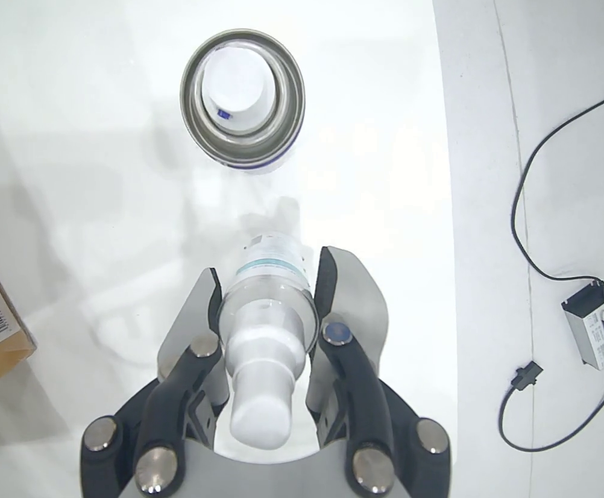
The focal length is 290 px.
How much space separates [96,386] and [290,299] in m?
0.24

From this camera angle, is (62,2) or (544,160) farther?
(544,160)

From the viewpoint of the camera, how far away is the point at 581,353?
0.90 meters

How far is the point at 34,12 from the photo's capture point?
0.16 m

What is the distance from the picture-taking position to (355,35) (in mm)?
183

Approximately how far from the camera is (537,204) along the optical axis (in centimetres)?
80.5

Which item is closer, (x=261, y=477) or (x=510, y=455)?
(x=261, y=477)

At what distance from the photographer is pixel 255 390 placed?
0.232 feet

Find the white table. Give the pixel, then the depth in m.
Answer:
(53, 59), 0.168 m

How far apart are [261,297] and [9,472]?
0.38 meters

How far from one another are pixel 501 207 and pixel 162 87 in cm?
87.1

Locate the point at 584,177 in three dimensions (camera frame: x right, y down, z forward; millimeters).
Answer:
(757, -190, 798)

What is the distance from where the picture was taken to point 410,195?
211 mm

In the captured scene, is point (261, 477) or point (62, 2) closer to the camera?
point (261, 477)

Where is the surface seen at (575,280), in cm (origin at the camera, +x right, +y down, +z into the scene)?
(78.7, 9.3, 86.2)

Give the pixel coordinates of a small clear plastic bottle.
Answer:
(266, 333)

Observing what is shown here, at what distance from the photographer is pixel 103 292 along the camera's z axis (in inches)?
8.23

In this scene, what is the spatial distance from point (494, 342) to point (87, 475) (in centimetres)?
105.0

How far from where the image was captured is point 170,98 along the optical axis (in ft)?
0.59

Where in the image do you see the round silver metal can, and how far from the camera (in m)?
(241,103), 0.090 m
